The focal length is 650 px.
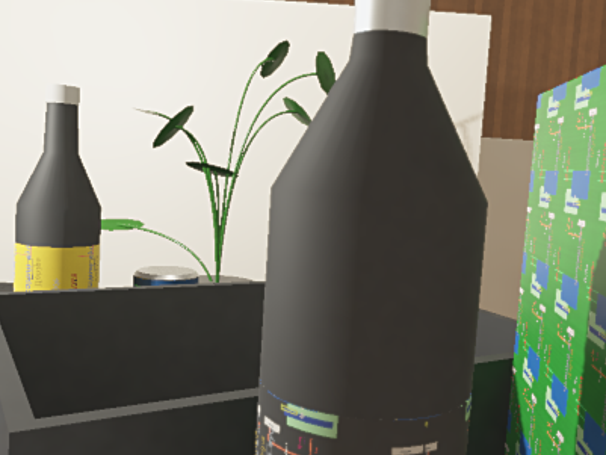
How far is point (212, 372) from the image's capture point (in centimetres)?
64.6

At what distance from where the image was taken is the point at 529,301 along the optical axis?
0.400 m

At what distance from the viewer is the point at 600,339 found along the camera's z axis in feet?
0.896

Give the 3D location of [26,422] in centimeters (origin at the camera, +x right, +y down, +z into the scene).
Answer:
(-12.2, 8.7, 29.9)

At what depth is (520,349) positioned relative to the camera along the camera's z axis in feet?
1.361

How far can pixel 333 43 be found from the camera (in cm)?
109.7

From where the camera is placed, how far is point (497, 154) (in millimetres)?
2302

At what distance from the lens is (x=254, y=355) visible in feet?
2.183

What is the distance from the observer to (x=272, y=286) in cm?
24.8

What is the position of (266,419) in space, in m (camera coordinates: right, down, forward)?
(-0.013, 0.074, 0.251)

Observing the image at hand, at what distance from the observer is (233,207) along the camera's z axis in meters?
1.138
